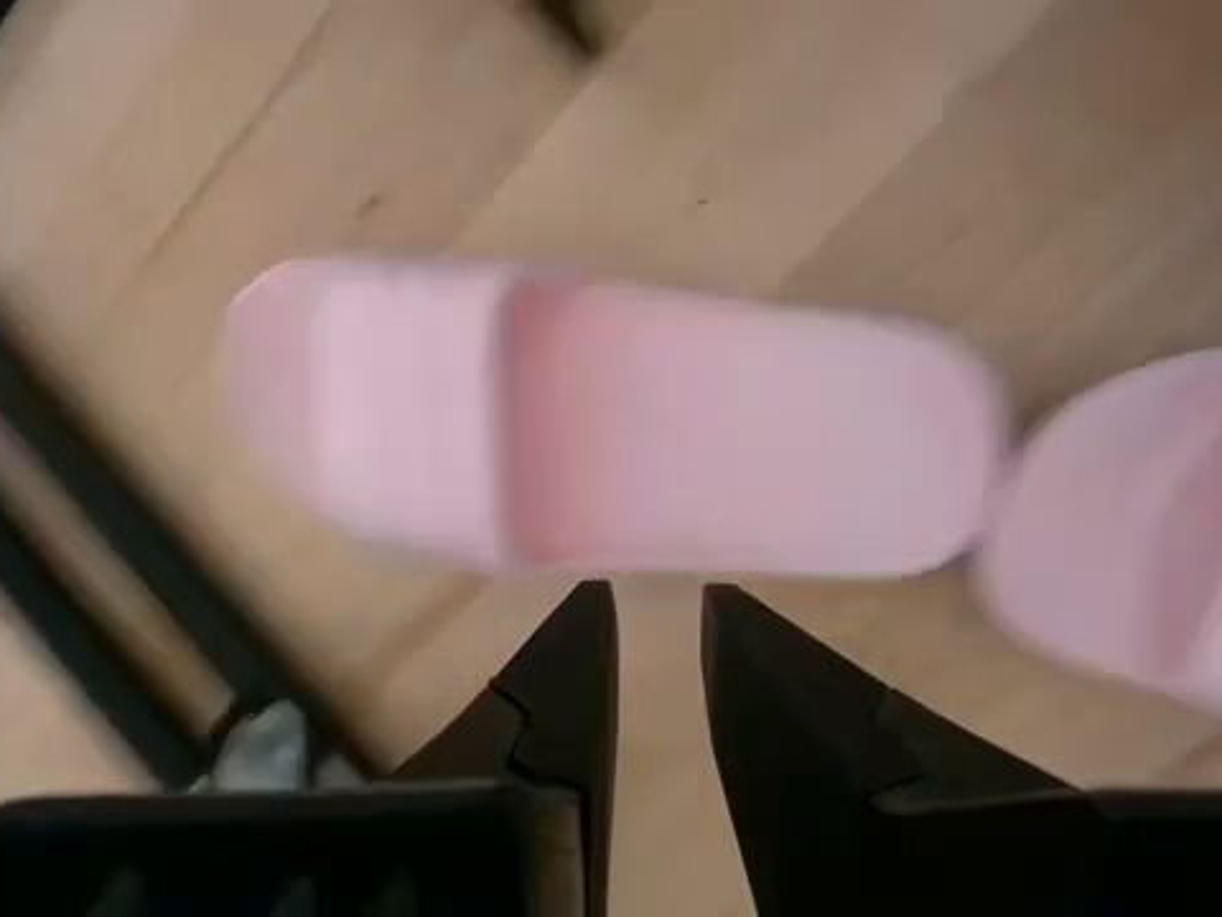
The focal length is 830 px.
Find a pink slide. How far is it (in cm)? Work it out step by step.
Pixel: (528, 419)
Endpoints: (238, 400), (1002, 448)
Size in the image = sqrt((1002 - 238)**2 + (448 - 400)**2) = 766 px
Physical size ~ 26.6 cm
Depth = focal length * physical size / size in the image = 830 * 26.6 / 766 = 28.8 cm
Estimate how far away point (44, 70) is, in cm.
32.4
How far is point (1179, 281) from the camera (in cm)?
23.8
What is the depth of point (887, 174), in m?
0.254
